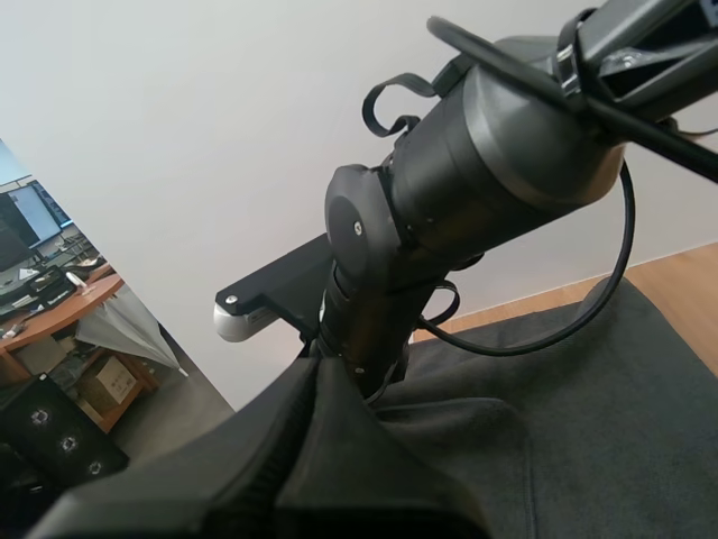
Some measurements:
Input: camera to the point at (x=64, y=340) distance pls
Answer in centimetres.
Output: ~215.4 centimetres.
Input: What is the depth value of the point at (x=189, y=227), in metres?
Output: ~0.546 metres.
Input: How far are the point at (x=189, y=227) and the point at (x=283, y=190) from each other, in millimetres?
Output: ~138 millimetres.
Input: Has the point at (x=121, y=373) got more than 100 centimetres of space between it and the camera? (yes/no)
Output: Yes.
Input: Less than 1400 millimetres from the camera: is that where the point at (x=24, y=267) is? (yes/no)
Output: No.
